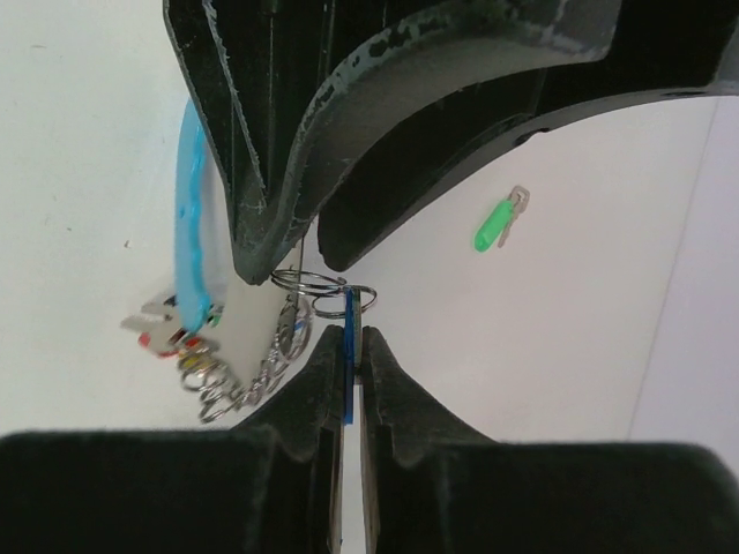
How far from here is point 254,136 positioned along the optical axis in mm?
115

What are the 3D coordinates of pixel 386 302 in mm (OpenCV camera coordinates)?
(12, 19, 370)

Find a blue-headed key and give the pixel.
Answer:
(351,306)

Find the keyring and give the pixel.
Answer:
(192,219)

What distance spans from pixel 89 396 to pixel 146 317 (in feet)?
0.171

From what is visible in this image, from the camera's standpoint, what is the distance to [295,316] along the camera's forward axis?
32.8 centimetres

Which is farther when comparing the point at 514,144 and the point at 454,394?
the point at 454,394

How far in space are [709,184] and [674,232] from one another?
0.214 feet

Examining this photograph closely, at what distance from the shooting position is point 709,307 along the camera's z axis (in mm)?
600

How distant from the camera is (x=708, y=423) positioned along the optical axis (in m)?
0.616

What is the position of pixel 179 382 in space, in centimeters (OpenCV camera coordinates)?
(-11.4, 6.3, 29.3)

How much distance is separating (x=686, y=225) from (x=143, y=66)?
2.039 feet

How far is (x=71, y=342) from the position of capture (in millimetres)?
252

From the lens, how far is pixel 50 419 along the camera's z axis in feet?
0.846

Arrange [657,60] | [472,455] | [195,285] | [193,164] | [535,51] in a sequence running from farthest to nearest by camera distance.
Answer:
[195,285], [193,164], [657,60], [535,51], [472,455]

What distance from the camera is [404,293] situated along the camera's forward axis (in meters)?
0.377

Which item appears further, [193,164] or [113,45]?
[193,164]

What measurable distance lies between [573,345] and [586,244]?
0.380 feet

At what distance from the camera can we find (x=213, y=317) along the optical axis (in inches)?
11.51
